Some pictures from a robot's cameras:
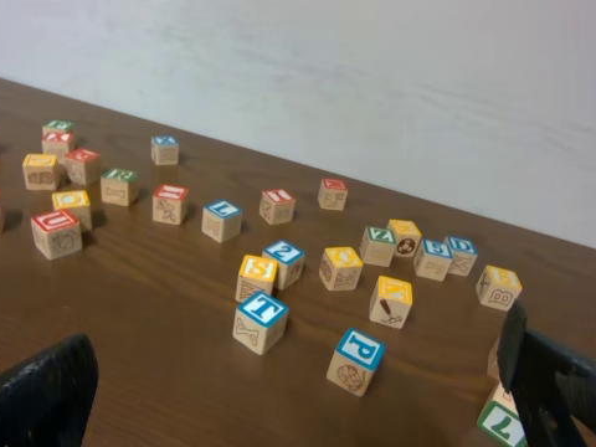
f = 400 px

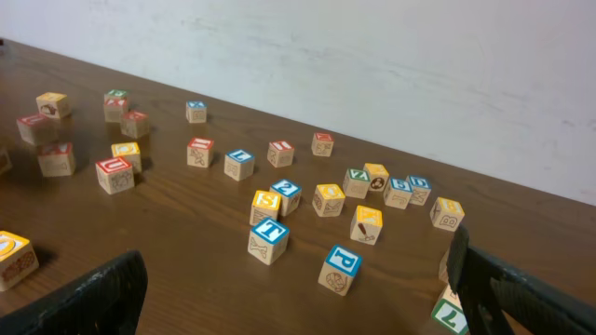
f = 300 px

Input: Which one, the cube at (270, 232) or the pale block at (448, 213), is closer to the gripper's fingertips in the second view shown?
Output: The cube.
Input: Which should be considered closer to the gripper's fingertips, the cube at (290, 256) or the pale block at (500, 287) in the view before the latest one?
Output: The cube.
